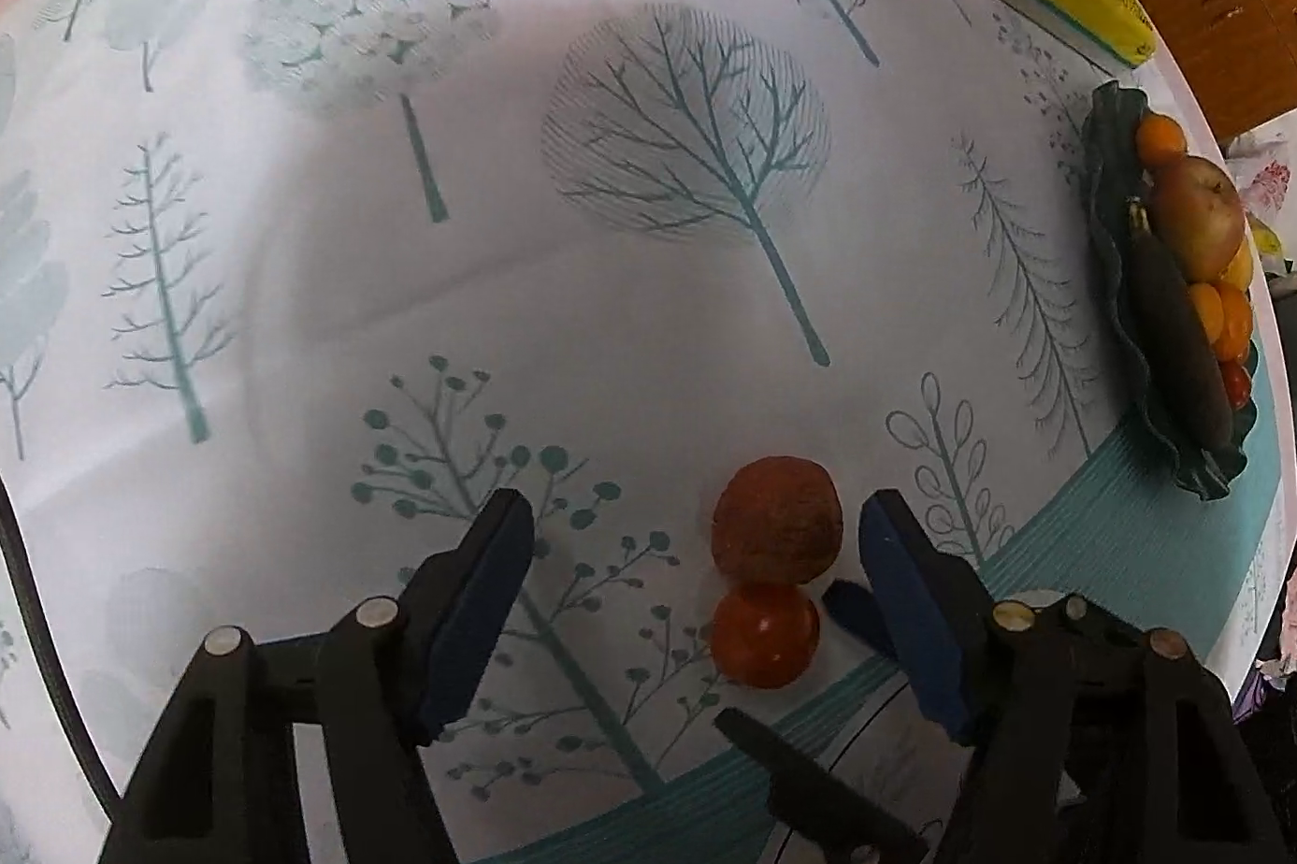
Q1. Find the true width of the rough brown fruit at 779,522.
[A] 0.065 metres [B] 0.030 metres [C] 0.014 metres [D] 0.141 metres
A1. B

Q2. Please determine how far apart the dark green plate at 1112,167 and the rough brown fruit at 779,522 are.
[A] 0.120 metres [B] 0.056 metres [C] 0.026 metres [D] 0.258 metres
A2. D

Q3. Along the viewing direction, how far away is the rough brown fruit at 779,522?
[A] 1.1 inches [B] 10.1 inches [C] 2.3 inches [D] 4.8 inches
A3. D

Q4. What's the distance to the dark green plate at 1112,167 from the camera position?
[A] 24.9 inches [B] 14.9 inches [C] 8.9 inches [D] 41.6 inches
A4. C

